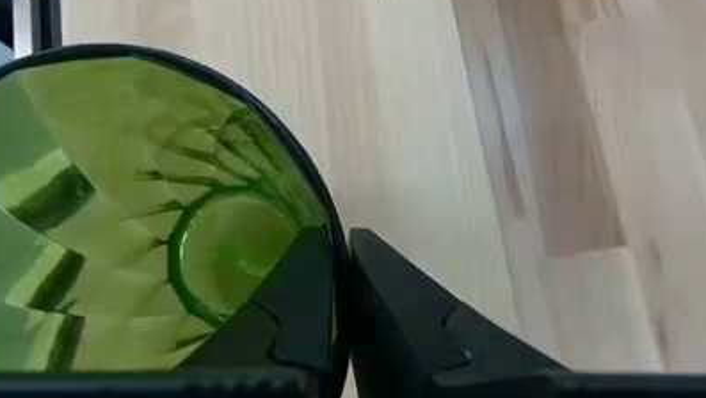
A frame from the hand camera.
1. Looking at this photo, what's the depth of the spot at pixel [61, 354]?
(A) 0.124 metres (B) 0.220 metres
A
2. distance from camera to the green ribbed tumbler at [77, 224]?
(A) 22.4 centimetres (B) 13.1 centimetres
B
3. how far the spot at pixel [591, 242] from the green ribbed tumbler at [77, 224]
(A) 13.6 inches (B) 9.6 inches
B
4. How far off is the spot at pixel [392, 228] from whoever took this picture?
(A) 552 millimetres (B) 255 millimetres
B
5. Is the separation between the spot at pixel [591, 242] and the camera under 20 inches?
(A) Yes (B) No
A
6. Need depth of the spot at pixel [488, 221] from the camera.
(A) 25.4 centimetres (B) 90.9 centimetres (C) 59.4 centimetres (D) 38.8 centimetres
A
